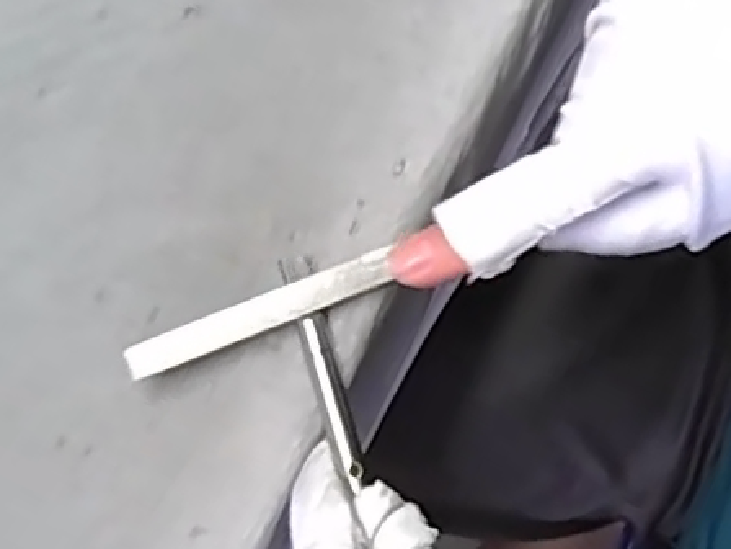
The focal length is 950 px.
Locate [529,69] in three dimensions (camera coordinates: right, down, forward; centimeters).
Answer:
(5.1, -6.4, 29.6)

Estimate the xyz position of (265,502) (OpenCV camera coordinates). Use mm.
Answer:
(-27, 61, 254)

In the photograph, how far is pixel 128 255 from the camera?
0.274 m

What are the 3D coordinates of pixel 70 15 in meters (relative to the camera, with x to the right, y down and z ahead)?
(-0.090, -0.079, 0.291)

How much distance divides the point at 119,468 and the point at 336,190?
9.8cm

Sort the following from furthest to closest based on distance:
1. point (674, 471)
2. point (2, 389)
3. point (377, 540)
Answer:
point (674, 471)
point (2, 389)
point (377, 540)

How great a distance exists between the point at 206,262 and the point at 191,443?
51 millimetres

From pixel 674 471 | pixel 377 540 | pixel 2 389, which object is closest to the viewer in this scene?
pixel 377 540

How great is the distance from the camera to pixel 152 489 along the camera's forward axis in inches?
10.16

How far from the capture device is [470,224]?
250 millimetres

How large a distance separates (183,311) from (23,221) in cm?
5.6

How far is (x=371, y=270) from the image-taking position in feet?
0.848

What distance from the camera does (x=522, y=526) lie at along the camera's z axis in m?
0.444

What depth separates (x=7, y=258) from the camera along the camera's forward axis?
27.6 centimetres

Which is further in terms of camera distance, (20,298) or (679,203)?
(20,298)

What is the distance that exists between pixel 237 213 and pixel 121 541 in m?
0.096

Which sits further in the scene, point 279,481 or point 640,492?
point 640,492

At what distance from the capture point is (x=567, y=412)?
39.2cm

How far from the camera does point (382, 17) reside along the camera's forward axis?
284 mm

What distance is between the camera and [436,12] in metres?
0.283

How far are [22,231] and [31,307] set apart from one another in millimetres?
23

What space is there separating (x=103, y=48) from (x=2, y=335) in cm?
9.0

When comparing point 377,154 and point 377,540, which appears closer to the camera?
point 377,540
